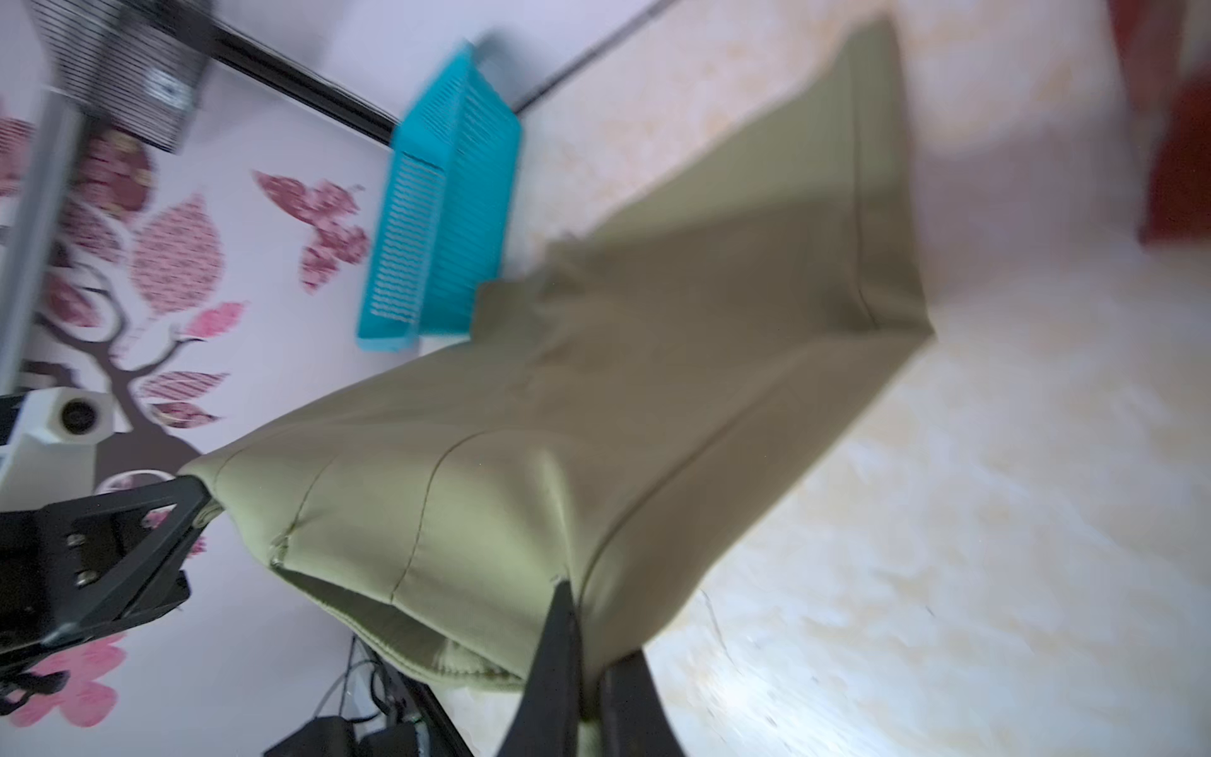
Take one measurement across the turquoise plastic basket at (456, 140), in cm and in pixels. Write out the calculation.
Actual size: about 32.5 cm
Edges: (421, 334), (473, 49)
Size in the image = sqrt((473 - 421)^2 + (334 - 49)^2) = 290 px
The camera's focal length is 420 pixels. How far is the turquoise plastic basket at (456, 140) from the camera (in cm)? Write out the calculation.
Distance = focal length * actual size / size in the image = 420 * 32.5 / 290 = 47.1 cm
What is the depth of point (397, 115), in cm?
69.1
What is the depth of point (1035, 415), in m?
0.181
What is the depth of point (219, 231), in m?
0.595
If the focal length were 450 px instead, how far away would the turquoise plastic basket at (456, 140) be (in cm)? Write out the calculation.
Distance = focal length * actual size / size in the image = 450 * 32.5 / 290 = 50.4 cm
